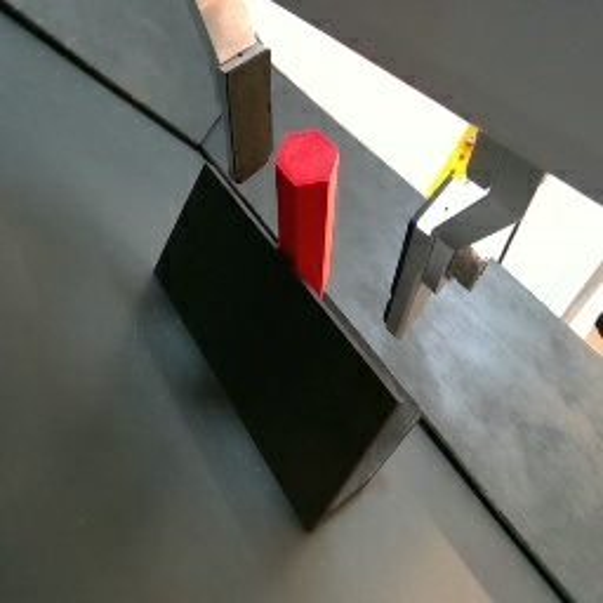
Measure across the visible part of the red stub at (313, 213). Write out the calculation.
Actual size: about 2.0 cm
Endpoints: (279, 213), (333, 213)
Apparent size = 333 - 279 = 54 px
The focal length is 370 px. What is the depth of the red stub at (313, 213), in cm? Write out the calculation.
Distance from the camera = focal length * actual size / apparent size = 370 * 2.0 / 54 = 13.7 cm
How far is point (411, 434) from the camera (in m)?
0.298
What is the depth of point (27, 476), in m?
0.079
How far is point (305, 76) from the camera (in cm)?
67.6
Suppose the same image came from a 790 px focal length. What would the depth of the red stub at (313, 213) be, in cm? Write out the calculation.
Distance from the camera = focal length * actual size / apparent size = 790 * 2.0 / 54 = 29.3 cm
